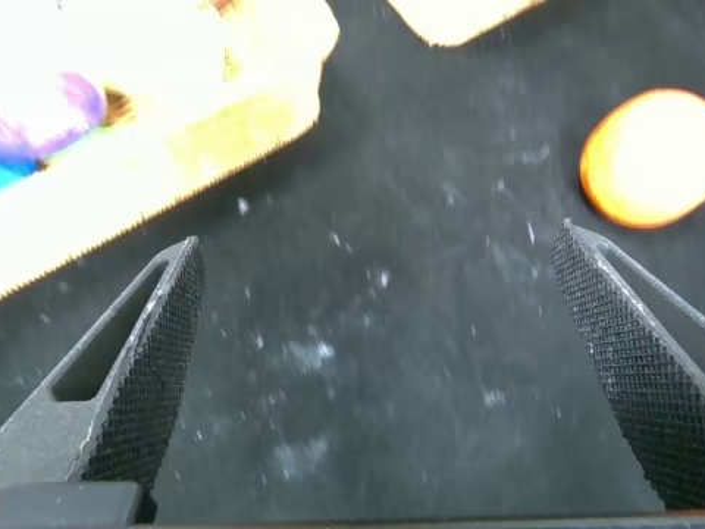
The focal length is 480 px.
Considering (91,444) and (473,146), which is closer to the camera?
(91,444)

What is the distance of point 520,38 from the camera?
351 millimetres

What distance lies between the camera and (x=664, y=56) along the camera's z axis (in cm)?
37.1

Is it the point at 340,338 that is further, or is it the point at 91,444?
the point at 340,338

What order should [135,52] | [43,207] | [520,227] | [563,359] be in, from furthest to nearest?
[520,227] > [563,359] > [135,52] > [43,207]

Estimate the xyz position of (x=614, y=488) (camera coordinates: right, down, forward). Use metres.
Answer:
(0.139, 0.119, 0.254)

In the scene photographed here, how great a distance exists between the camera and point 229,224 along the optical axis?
26.4 centimetres

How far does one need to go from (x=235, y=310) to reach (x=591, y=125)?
274 mm

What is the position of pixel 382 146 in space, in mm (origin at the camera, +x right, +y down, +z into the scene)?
(19, -74, 299)

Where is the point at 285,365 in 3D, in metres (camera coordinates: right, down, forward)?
(-0.034, 0.052, 0.243)

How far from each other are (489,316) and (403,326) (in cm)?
5.2

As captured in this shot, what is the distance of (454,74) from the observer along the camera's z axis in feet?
1.080

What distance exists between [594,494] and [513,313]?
0.102 meters

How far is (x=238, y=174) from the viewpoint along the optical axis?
275mm

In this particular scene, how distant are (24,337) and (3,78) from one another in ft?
0.390

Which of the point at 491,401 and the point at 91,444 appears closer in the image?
the point at 91,444

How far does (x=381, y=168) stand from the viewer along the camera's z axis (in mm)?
293

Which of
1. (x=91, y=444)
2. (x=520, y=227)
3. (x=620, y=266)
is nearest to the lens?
(x=91, y=444)

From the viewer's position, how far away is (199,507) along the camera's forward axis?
21.5cm

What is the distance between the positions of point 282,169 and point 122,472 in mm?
223

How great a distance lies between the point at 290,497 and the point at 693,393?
0.193 metres

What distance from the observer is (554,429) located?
0.259 meters

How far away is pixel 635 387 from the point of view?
3.48 inches
